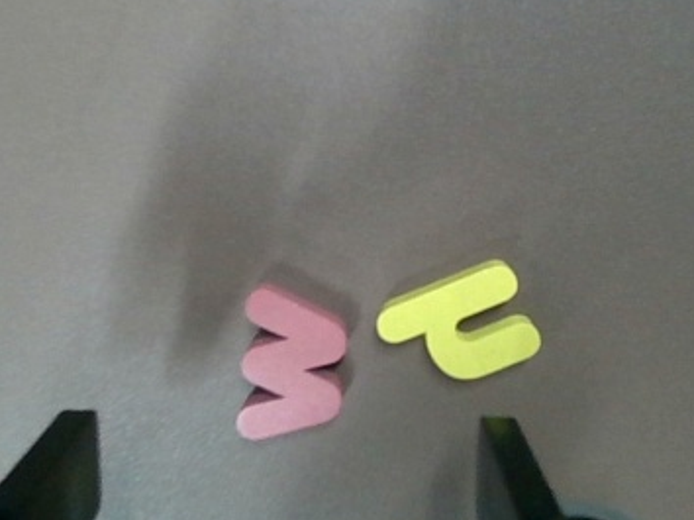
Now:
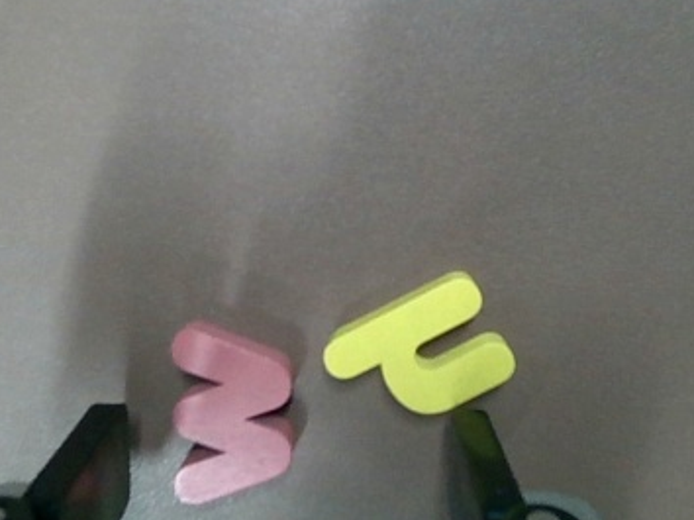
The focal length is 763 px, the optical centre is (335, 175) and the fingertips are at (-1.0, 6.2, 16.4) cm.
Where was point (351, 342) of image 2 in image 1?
[401, 312]
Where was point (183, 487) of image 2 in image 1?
[244, 424]
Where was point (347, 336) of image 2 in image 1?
[399, 307]
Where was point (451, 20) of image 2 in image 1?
[512, 42]
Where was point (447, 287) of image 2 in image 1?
[488, 272]
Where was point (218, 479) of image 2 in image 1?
[276, 420]
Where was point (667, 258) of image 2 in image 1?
[679, 264]
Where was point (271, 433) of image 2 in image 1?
[325, 384]
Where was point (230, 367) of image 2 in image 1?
[294, 325]
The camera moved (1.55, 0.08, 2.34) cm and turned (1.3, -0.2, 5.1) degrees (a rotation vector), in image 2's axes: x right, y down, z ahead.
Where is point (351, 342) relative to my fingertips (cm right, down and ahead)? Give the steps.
Match in image 1: (401, 312)
Lens distortion: small
Without the rotation = (401, 312) rotated by (-1.3, 0.2, -5.1) degrees = (417, 323)
Disparity in x = 417 - 351 = 66 px
Pixels from centre = 417 - 335 = 82 px
Depth = (focal length × move right - pixels from centre × move ahead) / disparity = (763 × 1.55 - 82 × 2.34) / 66 = (1182.65 - 191.88) / 66 = 990.77 / 66 = 15.0 cm
Right of the camera = (x - centre x) × depth / focal length = (351 - 335) × 15.0 / 763 = 0.3 cm
Down from the camera = (y - centre y) × depth / focal length = (342 - 175) × 15.0 / 763 = 3.3 cm
Offset = (right, down, depth) - fingertips = (0.3, 3.3, 15.0) - (-1.0, 6.2, 16.4) = (1.3, -2.9, -1.4) cm
Would closing now pinch that exact spot? no
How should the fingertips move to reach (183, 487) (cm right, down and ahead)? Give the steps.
Match in image 1: (244, 424)
Lens distortion: small
Without the rotation = (244, 424) rotated by (-1.3, 0.2, -5.1) degrees = (269, 450)
Disparity in x = 269 - 183 = 86 px
Pixels from centre = 269 - 335 = -66 px
Depth = (focal length × move right - pixels from centre × move ahead) / disparity = (763 × 1.55 - (-66) × 2.34) / 86 = (1182.65 - (-154.44)) / 86 = 1337.09 / 86 = 15.5 cm
Right of the camera = (x - centre x) × depth / focal length = (183 - 335) × 15.5 / 763 = -3.1 cm
Down from the camera = (y - centre y) × depth / focal length = (487 - 175) × 15.5 / 763 = 6.3 cm
Offset = (right, down, depth) - fingertips = (-3.1, 6.3, 15.5) - (-1.0, 6.2, 16.4) = (-2.1, 0.1, -0.9) cm
Would closing now pinch that exact spot? maybe
